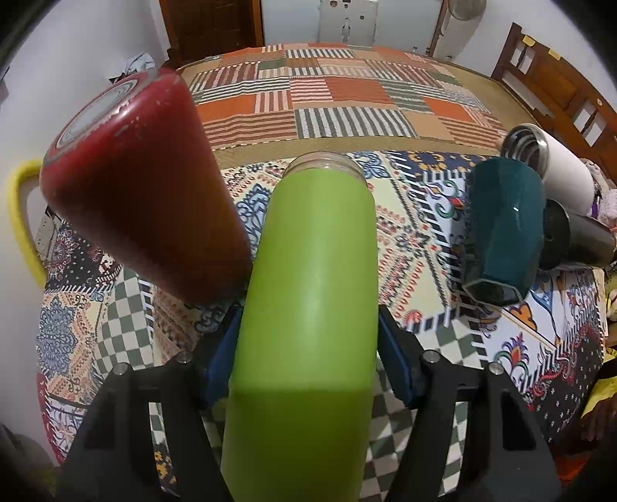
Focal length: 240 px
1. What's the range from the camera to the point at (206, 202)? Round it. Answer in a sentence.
It's roughly 8 cm from the lens.
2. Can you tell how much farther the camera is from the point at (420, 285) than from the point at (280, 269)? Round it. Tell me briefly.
Close to 6 cm.
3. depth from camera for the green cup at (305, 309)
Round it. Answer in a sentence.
The green cup at (305, 309) sits about 8 cm away.
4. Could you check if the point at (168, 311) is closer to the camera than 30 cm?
Yes
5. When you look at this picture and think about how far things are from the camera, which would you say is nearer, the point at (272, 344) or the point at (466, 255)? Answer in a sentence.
The nearer one is the point at (272, 344).
